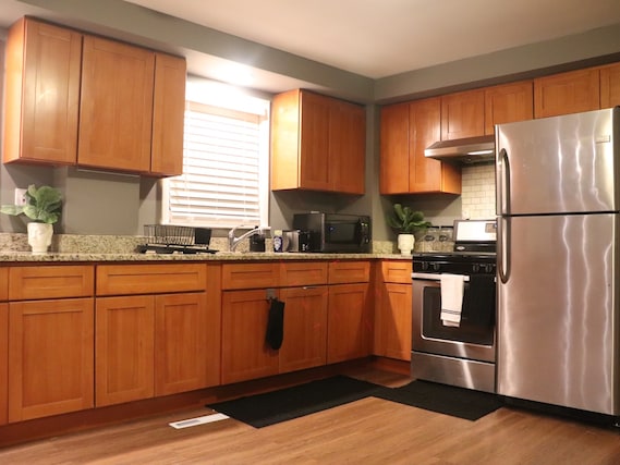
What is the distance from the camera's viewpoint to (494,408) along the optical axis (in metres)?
3.42

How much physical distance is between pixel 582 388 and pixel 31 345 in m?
2.93

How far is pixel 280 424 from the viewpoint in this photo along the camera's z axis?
3065 mm

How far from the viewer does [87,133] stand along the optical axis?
338 centimetres

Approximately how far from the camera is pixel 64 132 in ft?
10.8

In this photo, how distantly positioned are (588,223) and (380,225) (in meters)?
2.20

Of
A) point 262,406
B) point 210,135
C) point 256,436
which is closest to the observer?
point 256,436

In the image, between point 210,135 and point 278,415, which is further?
point 210,135

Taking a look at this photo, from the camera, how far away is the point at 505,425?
10.2 ft

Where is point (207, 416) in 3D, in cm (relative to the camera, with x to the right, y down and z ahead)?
(-58, 104, 318)

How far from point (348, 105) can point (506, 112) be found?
1381mm

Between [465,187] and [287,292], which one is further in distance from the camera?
[465,187]

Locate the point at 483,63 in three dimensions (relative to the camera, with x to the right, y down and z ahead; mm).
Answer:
(1317, -1284, 4217)

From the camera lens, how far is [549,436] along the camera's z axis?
293 centimetres

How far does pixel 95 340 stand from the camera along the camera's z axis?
9.52 ft

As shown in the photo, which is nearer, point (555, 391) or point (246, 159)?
point (555, 391)

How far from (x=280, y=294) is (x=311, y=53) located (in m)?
1.87

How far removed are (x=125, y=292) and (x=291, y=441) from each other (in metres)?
1.17

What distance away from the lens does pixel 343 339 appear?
14.0 feet

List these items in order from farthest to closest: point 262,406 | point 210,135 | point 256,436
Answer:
1. point 210,135
2. point 262,406
3. point 256,436

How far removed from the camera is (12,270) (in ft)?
8.70

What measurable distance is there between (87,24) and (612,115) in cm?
302

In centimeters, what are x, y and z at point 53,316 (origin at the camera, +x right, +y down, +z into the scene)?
(-126, 41, 277)
